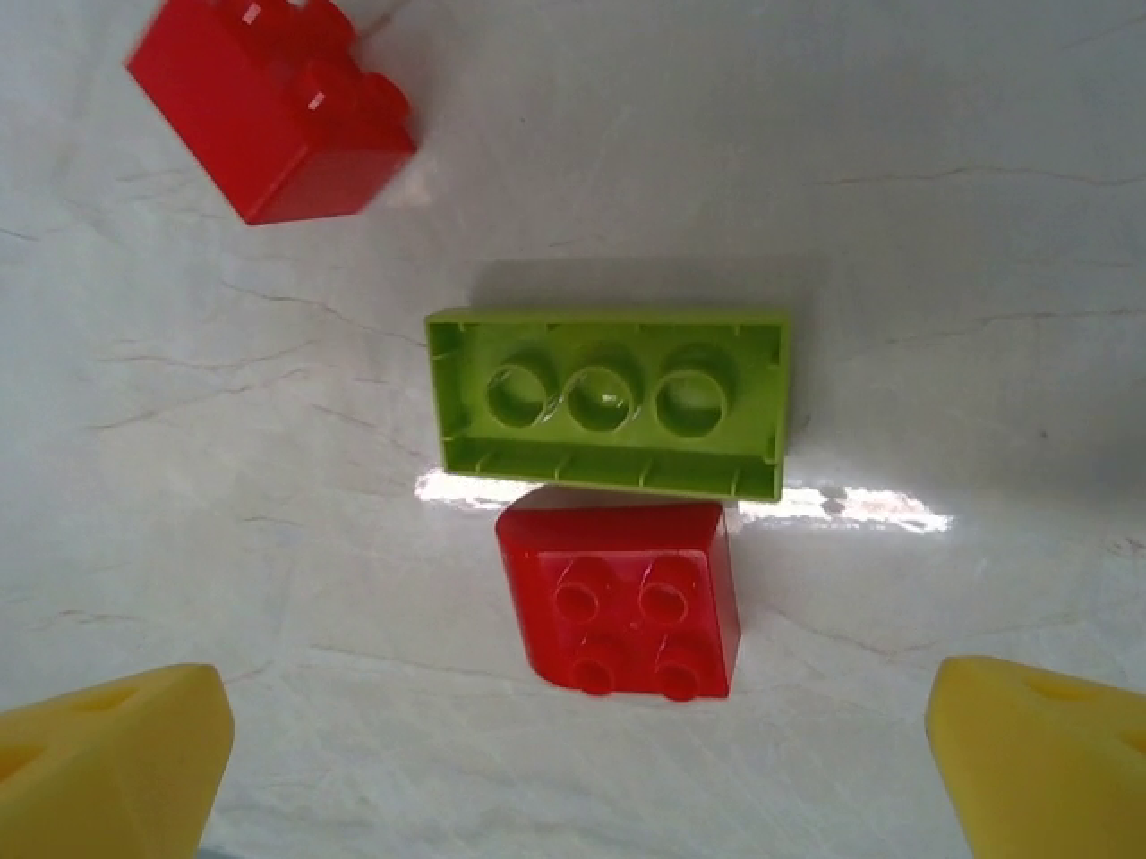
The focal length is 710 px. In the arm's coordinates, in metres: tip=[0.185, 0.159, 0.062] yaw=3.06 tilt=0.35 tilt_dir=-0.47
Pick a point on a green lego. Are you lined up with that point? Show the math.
Green lego: pixel (667, 401)
Going straight down, the gripper lands at: (639, 566)
Gap right in the picture ≈ 0.002 m
Gap up in the picture ≈ 0.028 m
Picture right, in the arm's axes = (cos(yaw), sin(yaw)) = (cos(3.06), sin(3.06)) = (-0.997, 0.082)
Picture up, in the arm's axes = (-sin(yaw), cos(yaw)) = (-0.082, -0.997)
Move = gap right * picture right + gap up * picture up = 0.002 * (-0.997, 0.082) + 0.028 * (-0.082, -0.997) = (-0.004, -0.028) m
New position = tip + move = (0.185, 0.159) + (-0.004, -0.028) = (0.181, 0.131) m
Length of the move = sqrt((-0.004)^2 + (-0.028)^2) = 0.028 m
Lined up (within 0.02 m)? 0.028 >= 0.02, so no
